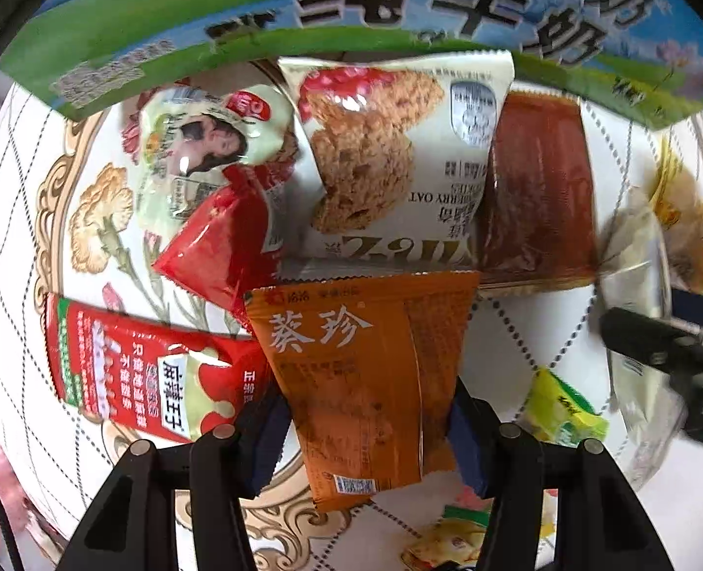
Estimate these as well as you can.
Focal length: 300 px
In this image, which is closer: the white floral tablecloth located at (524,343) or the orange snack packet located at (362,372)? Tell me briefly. The closer one is the orange snack packet.
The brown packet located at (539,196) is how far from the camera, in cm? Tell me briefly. Maybe 9.8 cm.
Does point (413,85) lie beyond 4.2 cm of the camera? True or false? true
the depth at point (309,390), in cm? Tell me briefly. It's roughly 8.1 cm from the lens.
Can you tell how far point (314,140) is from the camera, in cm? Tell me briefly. It's 9.5 cm away.
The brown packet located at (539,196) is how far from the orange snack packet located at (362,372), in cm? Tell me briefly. Close to 9.3 cm.
